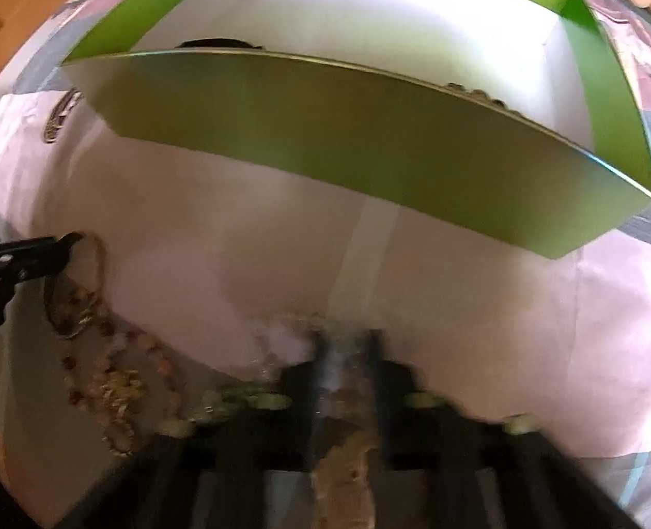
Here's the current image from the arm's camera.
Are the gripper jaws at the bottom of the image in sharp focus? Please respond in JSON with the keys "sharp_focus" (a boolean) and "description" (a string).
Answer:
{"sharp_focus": false, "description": "The gripper jaws at the bottom appear blurred."}
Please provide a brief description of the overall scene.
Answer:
An open green box with a pale interior rests on a light pinkish cloth. A beaded piece of jewellery with a gold-coloured charm lies on the cloth to the left, close to a dark gripper part. Black gripper jaws extend into view from the bottom edge.
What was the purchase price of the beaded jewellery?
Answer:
The photo does not show what the beaded jewellery cost.
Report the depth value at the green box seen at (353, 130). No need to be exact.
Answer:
Approx. 0.10 m.
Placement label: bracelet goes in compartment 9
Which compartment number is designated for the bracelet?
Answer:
Compartment 9
